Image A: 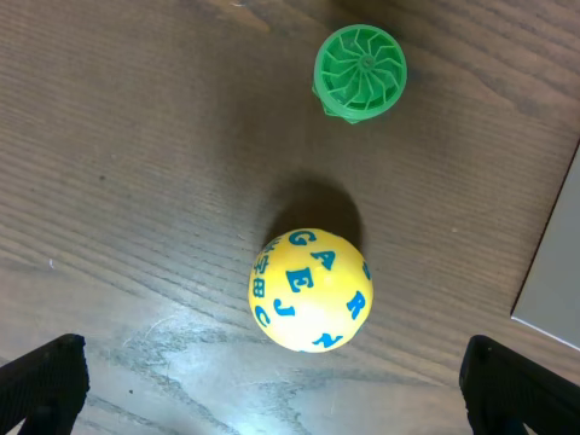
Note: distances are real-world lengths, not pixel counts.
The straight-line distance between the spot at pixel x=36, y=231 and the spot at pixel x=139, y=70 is one hundred eighteen millimetres.
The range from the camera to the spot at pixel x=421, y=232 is two hundred fifty-two millimetres.
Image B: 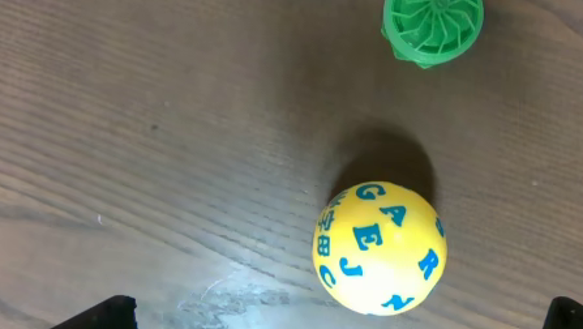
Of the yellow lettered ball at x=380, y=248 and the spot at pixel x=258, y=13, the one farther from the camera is the spot at pixel x=258, y=13.
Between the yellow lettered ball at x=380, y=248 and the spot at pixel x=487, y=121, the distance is one hundred twelve millimetres.
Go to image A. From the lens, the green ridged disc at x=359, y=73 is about two hundred nineteen millimetres away.
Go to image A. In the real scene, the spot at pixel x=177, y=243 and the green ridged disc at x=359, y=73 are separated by one hundred forty-seven millimetres, point to point.
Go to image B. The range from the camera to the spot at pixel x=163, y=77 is two hundred forty-nine millimetres.
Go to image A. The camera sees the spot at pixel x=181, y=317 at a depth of two hundred forty-three millimetres.
